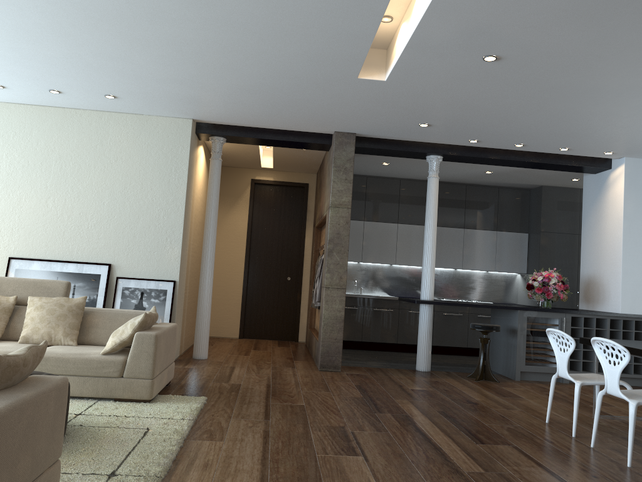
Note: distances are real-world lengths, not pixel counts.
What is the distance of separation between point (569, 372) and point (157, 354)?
5.28 metres

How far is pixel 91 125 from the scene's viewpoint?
679cm

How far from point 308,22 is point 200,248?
5.00m

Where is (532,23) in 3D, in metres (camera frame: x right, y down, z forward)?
(1.48, -1.52, 3.89)

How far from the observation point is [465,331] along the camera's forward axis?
30.6 feet

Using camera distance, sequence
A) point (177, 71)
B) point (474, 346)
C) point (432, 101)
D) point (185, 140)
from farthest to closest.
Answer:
point (474, 346)
point (185, 140)
point (432, 101)
point (177, 71)

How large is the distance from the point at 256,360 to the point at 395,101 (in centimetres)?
376

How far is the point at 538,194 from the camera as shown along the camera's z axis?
9736 mm

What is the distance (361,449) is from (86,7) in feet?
12.2

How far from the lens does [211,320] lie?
963 cm

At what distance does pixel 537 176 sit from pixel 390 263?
9.18 feet

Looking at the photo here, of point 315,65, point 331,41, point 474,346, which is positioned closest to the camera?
point 331,41

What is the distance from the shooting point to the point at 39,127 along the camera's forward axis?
674 centimetres

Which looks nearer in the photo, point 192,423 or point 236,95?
point 192,423

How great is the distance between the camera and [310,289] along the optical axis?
30.9 ft

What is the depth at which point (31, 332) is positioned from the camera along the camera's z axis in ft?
15.9

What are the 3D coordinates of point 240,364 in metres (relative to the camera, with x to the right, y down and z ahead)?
(-1.00, 1.54, 6.93)

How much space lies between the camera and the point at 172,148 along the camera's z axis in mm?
6858

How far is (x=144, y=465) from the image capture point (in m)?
3.09

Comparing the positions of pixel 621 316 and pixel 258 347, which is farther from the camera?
pixel 258 347

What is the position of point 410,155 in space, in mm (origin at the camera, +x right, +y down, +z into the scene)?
(1232, -1171, 7666)

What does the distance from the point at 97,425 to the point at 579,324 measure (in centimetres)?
602

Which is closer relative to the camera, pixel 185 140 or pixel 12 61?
pixel 12 61
